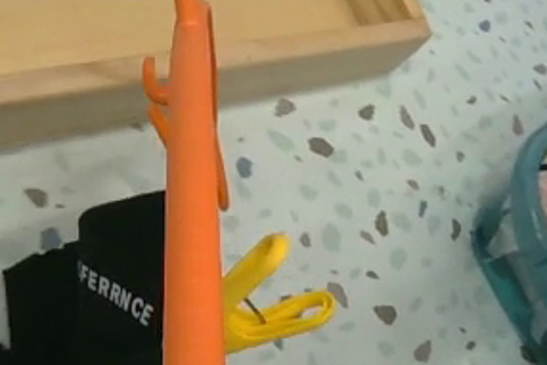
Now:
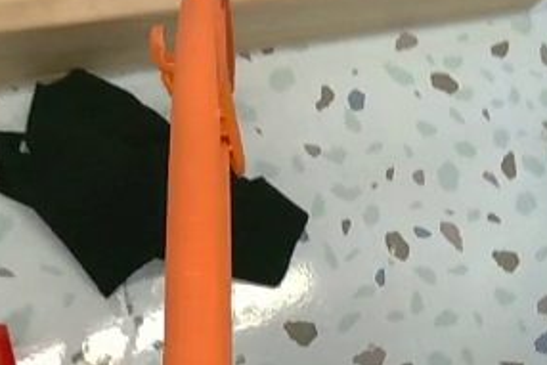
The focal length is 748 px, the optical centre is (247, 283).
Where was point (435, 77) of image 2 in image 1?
[312, 141]
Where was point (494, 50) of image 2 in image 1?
[361, 114]
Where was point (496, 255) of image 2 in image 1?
[377, 309]
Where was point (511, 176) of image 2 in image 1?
[384, 234]
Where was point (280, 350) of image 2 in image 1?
out of view
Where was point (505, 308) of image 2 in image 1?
[388, 359]
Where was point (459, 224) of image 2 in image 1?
[344, 283]
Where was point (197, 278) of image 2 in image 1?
moved
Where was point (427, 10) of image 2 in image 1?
[302, 77]
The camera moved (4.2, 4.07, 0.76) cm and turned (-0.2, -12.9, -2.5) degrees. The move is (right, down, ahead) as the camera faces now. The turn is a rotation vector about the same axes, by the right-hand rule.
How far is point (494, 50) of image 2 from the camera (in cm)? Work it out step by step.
Match in image 1: (361, 114)
Lens distortion: small
Corrected for the turn = (361, 114) rotated by (0.2, 12.9, 2.5) degrees = (551, 110)
Shift in y = 110 - 50 = 60 px
Pixels from centre = 110 - 283 = -173 px
Depth = (focal length * move down - pixels from centre * move ahead) / shift = (748 * 4.07 - (-173) * 0.76) / 60 = (3044.36 - (-131.48)) / 60 = 3175.84 / 60 = 52.9 cm
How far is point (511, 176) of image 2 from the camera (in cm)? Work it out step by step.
Match in image 1: (384, 234)
Lens distortion: small
Corrected for the turn = (384, 234) rotated by (0.2, 12.9, 2.5) degrees = (571, 238)
Shift in y = 238 - 176 = 62 px
Pixels from centre = 238 - 283 = -45 px
Depth = (focal length * move down - pixels from centre * move ahead) / shift = (748 * 4.07 - (-45) * 0.76) / 62 = (3044.36 - (-34.2)) / 62 = 3078.56 / 62 = 49.7 cm
